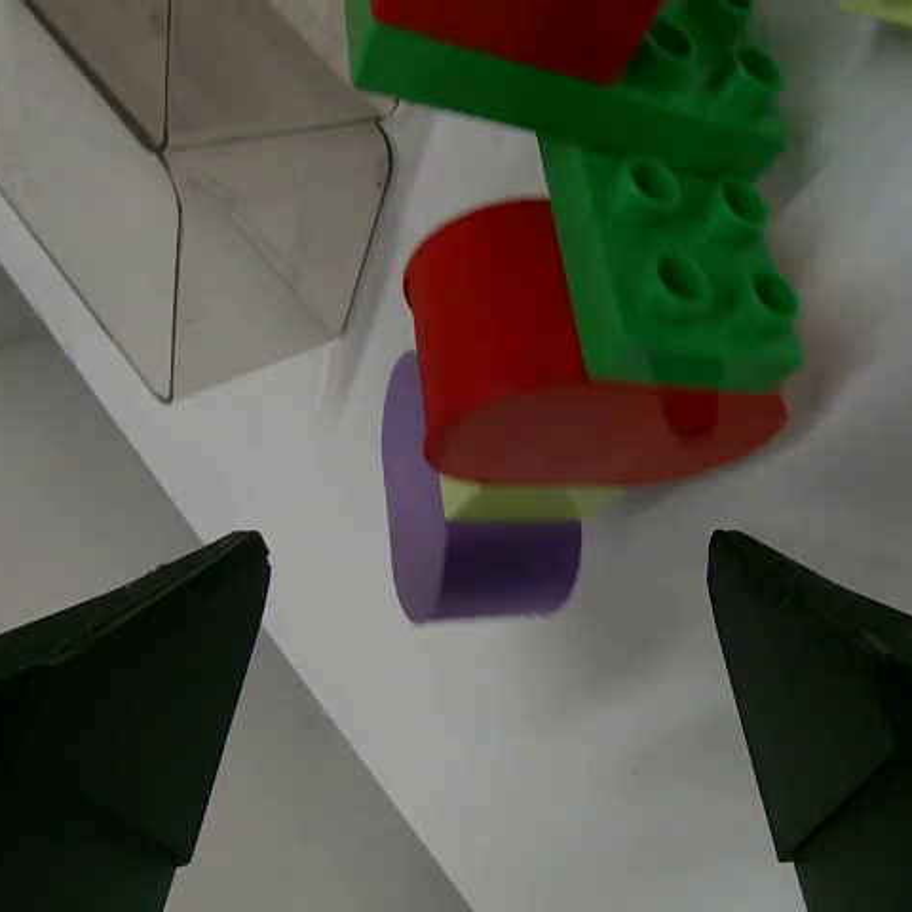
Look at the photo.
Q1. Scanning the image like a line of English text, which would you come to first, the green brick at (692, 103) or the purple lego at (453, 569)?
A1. the purple lego

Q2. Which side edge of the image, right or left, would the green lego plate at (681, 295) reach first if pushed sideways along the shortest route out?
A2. right

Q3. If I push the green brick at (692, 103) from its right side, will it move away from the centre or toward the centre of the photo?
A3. toward the centre

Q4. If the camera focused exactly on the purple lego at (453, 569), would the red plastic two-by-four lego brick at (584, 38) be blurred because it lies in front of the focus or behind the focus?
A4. in front of the focus

